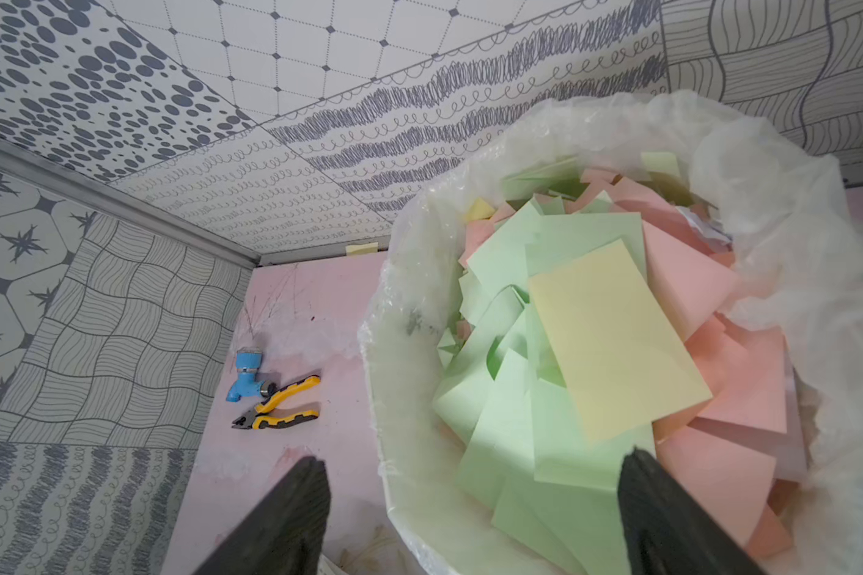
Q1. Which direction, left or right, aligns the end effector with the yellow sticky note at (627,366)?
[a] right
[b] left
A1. [a]

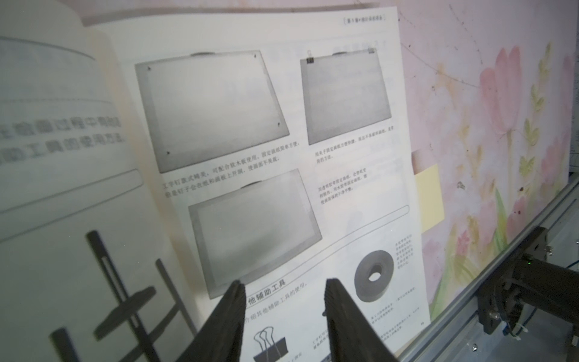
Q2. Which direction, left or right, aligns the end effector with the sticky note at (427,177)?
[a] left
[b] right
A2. [b]

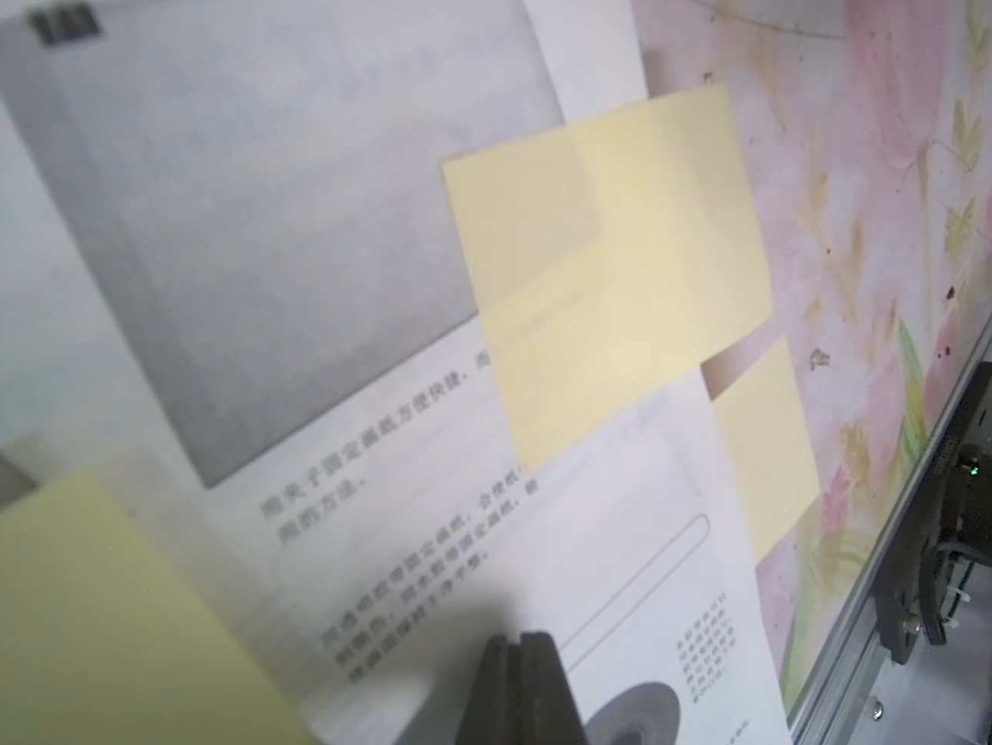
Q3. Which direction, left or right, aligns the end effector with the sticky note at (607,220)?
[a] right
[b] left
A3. [a]

